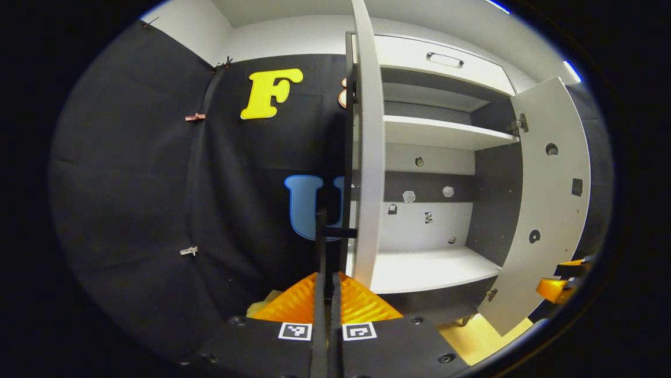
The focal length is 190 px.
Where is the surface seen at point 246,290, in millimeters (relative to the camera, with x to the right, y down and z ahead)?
(-310, 413, 530)

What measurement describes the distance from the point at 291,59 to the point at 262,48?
0.608ft

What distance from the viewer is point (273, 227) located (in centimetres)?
52.0

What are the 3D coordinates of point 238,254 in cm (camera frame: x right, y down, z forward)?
(-31.6, 24.5, 52.7)

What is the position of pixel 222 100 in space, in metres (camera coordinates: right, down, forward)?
(-0.403, -0.364, 0.521)

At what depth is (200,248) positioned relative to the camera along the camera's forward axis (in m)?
0.531

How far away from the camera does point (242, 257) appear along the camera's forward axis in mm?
526

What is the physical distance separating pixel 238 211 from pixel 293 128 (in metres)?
0.330

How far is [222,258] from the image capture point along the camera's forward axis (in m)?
0.530

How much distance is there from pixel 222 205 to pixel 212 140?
25.3 centimetres

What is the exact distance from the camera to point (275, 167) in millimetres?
516

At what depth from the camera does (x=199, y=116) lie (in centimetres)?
51.6

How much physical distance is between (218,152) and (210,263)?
45.7cm

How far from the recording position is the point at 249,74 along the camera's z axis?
1.699 ft

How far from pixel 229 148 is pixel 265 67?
36.3 cm

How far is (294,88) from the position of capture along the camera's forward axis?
51.1 centimetres

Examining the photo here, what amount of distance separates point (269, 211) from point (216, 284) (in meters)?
0.435

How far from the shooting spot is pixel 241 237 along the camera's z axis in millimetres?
525
